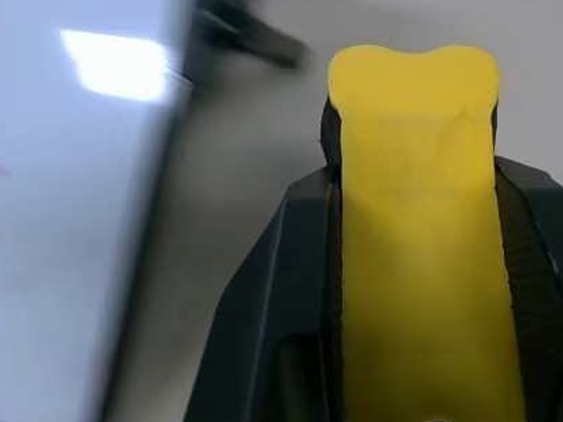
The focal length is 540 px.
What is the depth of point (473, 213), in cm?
8.6
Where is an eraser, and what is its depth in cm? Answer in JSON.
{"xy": [418, 287], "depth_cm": 8.1}
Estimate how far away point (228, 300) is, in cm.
6.6
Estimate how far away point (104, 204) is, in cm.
14.3
